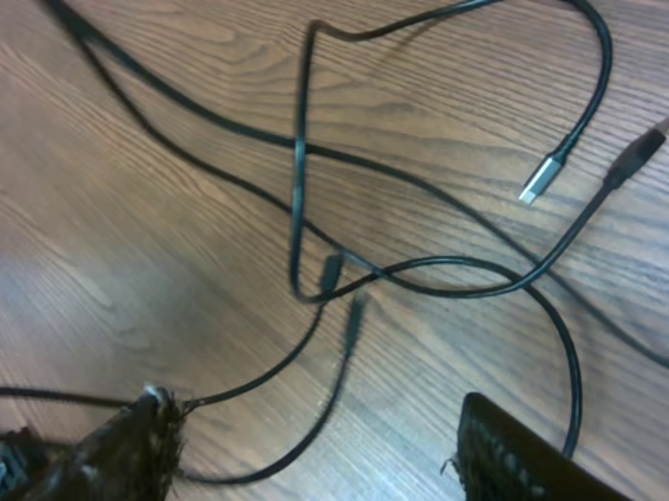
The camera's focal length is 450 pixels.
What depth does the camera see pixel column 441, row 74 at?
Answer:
The picture puts pixel column 441, row 74 at a depth of 29.6 cm.
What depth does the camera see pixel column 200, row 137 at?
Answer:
The picture puts pixel column 200, row 137 at a depth of 40.0 cm.
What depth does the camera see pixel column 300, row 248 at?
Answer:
The picture puts pixel column 300, row 248 at a depth of 34.1 cm.
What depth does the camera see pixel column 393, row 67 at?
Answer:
The picture puts pixel column 393, row 67 at a depth of 31.3 cm.
